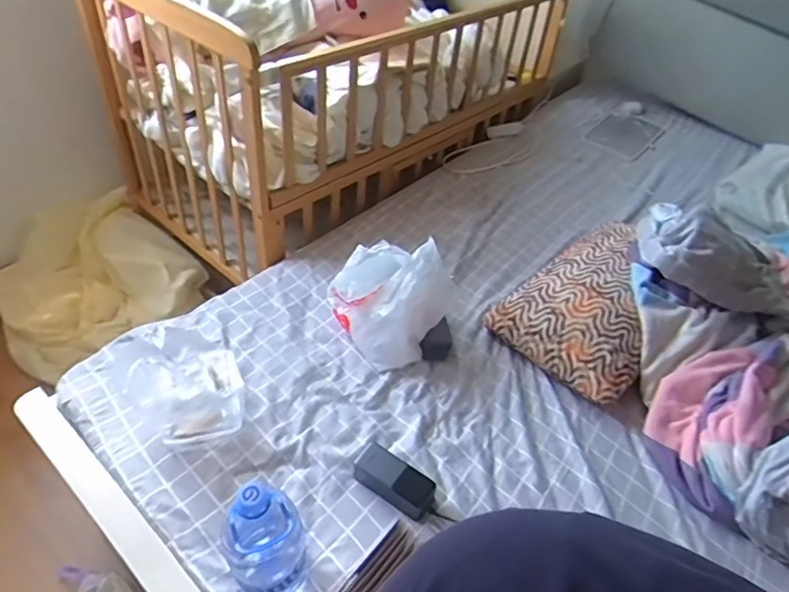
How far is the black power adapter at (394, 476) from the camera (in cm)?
88.4
